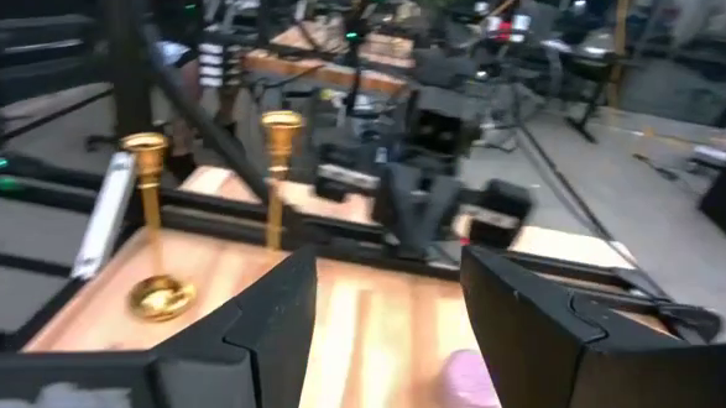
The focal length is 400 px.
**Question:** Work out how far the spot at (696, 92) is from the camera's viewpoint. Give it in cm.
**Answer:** Approximately 414.9cm

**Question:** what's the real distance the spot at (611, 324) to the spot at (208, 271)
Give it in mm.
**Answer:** Approximately 480mm

